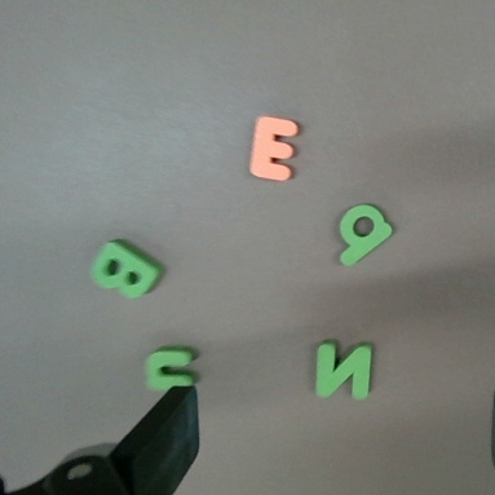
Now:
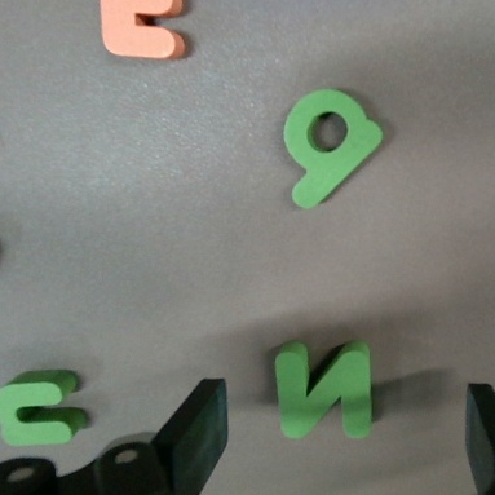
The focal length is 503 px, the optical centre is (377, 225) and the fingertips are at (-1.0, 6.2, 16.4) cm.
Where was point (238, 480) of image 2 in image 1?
[284, 422]
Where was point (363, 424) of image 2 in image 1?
[364, 391]
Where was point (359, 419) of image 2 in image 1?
[362, 388]
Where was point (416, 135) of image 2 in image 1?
[410, 231]
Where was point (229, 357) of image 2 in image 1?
[289, 347]
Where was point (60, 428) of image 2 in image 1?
[181, 382]
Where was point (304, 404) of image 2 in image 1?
[330, 377]
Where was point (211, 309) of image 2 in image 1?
[282, 317]
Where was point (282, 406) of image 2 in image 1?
[317, 377]
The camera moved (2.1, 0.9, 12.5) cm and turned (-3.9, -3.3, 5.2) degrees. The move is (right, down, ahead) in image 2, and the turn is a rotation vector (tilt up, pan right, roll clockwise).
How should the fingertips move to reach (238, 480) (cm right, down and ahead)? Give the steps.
Same point in image 1: (284, 422)
Lens distortion: small
Corrected for the turn = (284, 422) rotated by (3.9, 3.3, -5.2) degrees = (332, 388)
Shift in x = 332 − 238 = 94 px
Pixels from centre = 332 − 377 = -45 px
Depth = (focal length × move right − pixels from centre × move ahead) / shift = (503 × 2.1 − (-45) × 12.5) / 94 = (1056.3 − (-562.5)) / 94 = 1618.8 / 94 = 17.2 cm
Right of the camera = (x − centre x) × depth / focal length = (238 − 377) × 17.2 / 503 = -4.8 cm
Down from the camera = (y − centre y) × depth / focal length = (480 − 225) × 17.2 / 503 = 8.7 cm
Offset = (right, down, depth) − fingertips = (-4.8, 8.7, 17.2) − (-1.0, 6.2, 16.4) = (-3.8, 2.5, 0.8) cm
If I closed now, would that point be between the fingertips? no
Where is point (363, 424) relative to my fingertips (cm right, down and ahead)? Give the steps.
Same point in image 1: (364, 391)
Lens distortion: small
Corrected for the turn = (364, 391) rotated by (3.9, 3.3, -5.2) degrees = (406, 353)
Shift in y = 353 − 424 = -71 px
Pixels from centre = 353 − 225 = 128 px
Depth = (focal length × move down − pixels from centre × move ahead) / shift = (503 × 0.9 − 128 × 12.5) / (-71) = (452.7 − 1600) / (-71) = -1147.3 / (-71) = 16.2 cm
Right of the camera = (x − centre x) × depth / focal length = (363 − 377) × 16.2 / 503 = -0.5 cm
Down from the camera = (y − centre y) × depth / focal length = (424 − 225) × 16.2 / 503 = 6.4 cm
Offset = (right, down, depth) − fingertips = (-0.5, 6.4, 16.2) − (-1.0, 6.2, 16.4) = (0.5, 0.2, -0.2) cm
If I closed now, would that point be between the fingertips? yes
